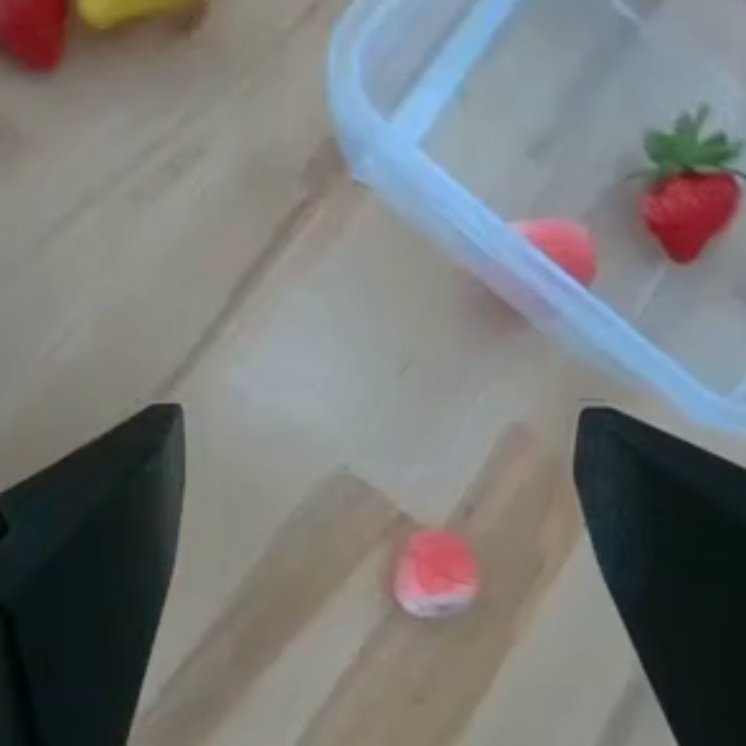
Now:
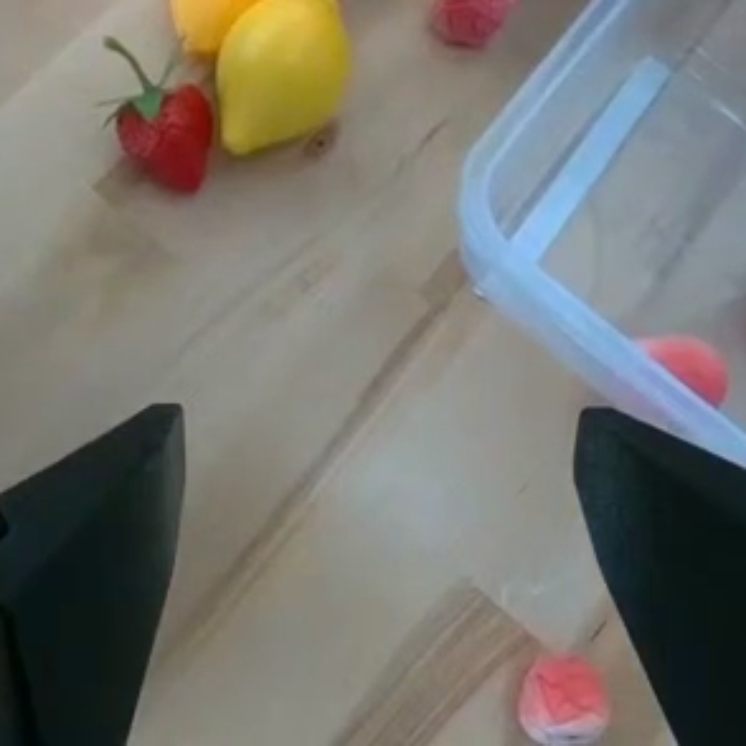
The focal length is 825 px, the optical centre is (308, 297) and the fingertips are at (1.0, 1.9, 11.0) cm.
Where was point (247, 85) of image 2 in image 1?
out of view
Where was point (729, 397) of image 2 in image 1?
[599, 277]
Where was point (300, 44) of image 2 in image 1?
out of view
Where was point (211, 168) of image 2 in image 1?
[69, 43]
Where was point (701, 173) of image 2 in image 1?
[580, 56]
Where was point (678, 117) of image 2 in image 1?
out of view
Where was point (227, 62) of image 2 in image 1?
out of view
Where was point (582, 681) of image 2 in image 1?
[455, 555]
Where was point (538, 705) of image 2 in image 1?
[412, 580]
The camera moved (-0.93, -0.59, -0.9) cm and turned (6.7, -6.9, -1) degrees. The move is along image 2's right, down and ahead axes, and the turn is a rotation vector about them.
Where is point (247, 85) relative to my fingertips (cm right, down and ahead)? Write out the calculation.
Match in image 1: out of view, so can't triangulate
Estimated depth ≈ 26.6 cm
Right of the camera = (x - centre x) × depth / focal length = (247 - 308) × 26.6 / 825 = -2.0 cm
Down from the camera = (y - centre y) × depth / focal length = (85 - 297) × 26.6 / 825 = -6.8 cm
Offset = (right, down, depth) - fingertips = (-2.0, -6.8, 26.6) - (1.0, 1.9, 11.0) = (-3.0, -8.7, 15.6) cm
Between the fingers? no
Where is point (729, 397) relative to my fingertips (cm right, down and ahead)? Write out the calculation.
Match in image 1: (599, 277)
Lens distortion: small, but the parallax is too slight for a reliable depth
Estimated depth ≈ 29.1 cm
Right of the camera ≈ 15.0 cm
Down from the camera ≈ 3.6 cm
Offset = (right, down, depth) - fingertips = (15.0, 3.6, 29.1) - (1.0, 1.9, 11.0) = (14.0, 1.7, 18.1) cm
Between the fingers? no
